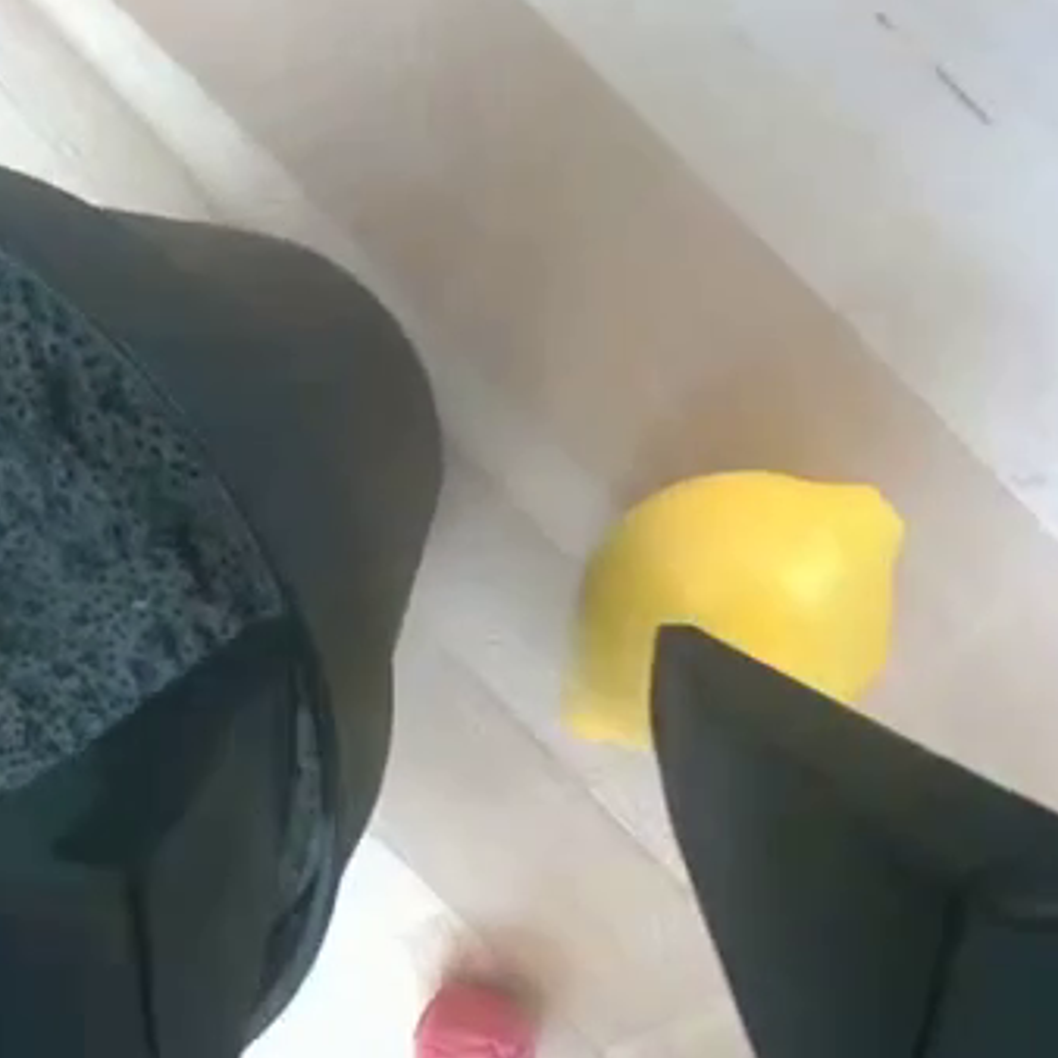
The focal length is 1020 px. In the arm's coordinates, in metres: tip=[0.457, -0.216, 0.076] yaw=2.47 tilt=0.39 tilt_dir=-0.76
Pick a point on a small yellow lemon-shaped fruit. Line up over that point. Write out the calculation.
Small yellow lemon-shaped fruit: at (749, 555)
Where the gripper would land: (621, 490)
Offset right in the picture ≈ 0.024 m
Offset up in the picture ≈ 0.004 m
Picture right, in the arm's axes = (cos(yaw), sin(yaw)) = (cos(2.47), sin(2.47)) = (-0.783, 0.622)
Picture up, in the arm's axes = (-sin(yaw), cos(yaw)) = (-0.622, -0.783)
Move = offset right · picture right + offset up · picture up = 0.024 · (-0.783, 0.622) + 0.004 · (-0.622, -0.783) = (-0.021, 0.012) m
New position = tip + move = (0.457, -0.216) + (-0.021, 0.012) = (0.436, -0.204) m
Distance to move = √((-0.021)² + 0.012²) = 0.024 m
Lined up already (within 0.02 m)? 0.024 ≥ 0.02, so no
